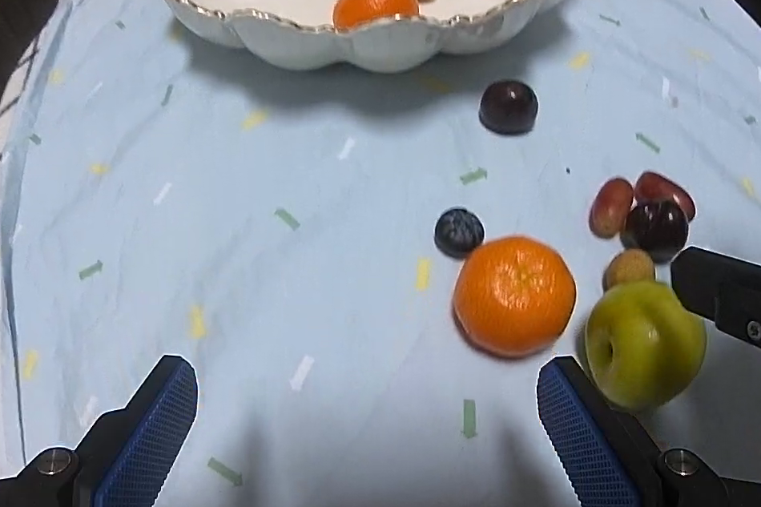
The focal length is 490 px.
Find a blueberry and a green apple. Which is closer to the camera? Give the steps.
Blueberry: at (459, 232), depth ≈ 20.1 cm
Green apple: at (646, 345), depth ≈ 14.2 cm
Comparison: 14.2 < 20.1
Closer: green apple
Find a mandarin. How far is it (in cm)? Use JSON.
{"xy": [374, 1], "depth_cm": 23.8}
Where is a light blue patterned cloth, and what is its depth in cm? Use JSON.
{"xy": [211, 246], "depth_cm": 21.6}
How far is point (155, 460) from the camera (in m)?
0.086
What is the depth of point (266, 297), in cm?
20.3
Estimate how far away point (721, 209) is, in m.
0.206
